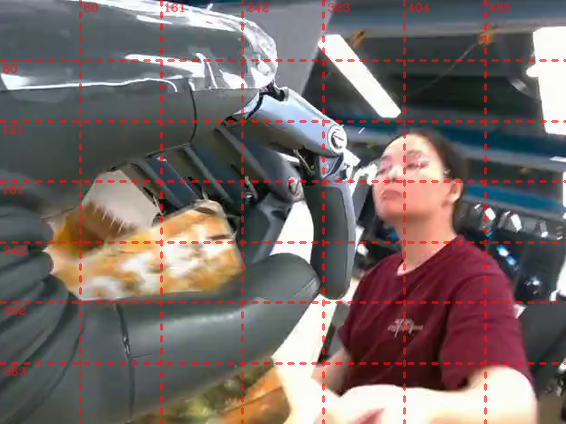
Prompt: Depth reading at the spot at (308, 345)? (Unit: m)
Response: 0.55 m

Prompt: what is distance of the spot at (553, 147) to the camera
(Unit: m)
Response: 3.26 m

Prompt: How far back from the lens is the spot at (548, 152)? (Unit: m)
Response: 3.28 m

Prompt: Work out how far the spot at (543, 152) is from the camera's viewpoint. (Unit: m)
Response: 3.31 m

